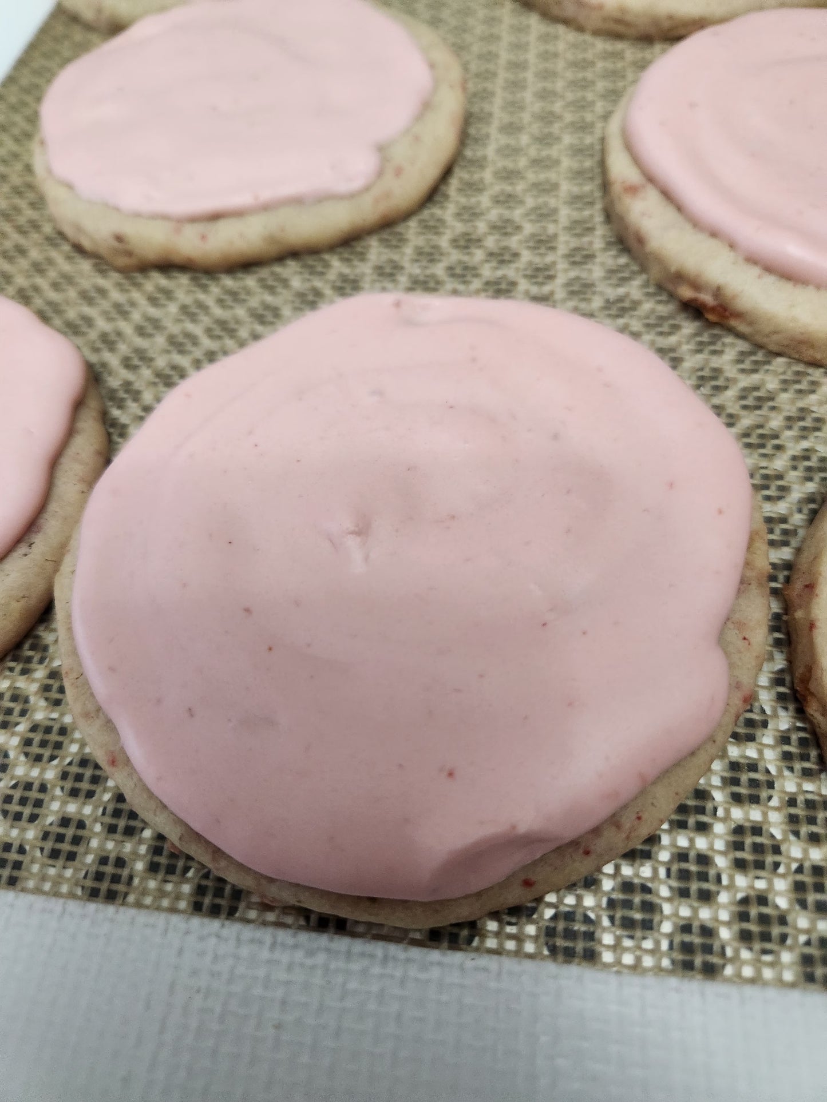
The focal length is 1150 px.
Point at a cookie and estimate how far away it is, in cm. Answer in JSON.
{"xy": [415, 609], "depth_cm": 12.3}
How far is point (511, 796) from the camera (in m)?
0.116
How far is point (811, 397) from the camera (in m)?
0.153
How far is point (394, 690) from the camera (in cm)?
12.0
